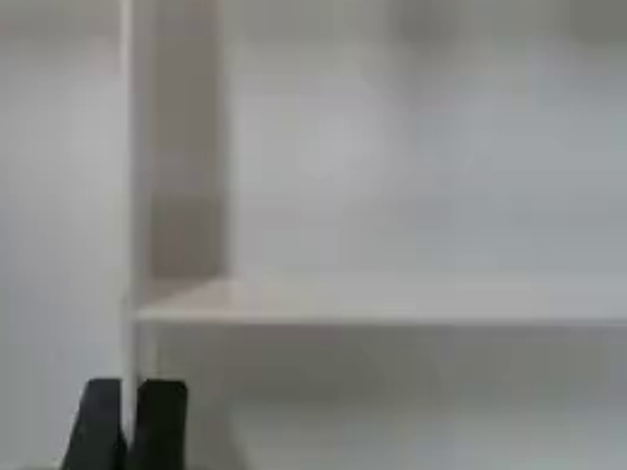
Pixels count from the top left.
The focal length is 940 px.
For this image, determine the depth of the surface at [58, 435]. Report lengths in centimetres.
I'd say 17.3 centimetres.
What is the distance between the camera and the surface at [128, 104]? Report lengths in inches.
6.4 inches.
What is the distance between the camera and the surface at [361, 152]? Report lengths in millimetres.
Maybe 175 millimetres.
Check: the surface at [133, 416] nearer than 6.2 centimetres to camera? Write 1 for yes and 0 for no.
0
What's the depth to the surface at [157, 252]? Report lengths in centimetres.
17.0 centimetres or so.
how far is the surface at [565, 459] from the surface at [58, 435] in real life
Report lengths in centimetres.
Roughly 9.4 centimetres in a straight line.
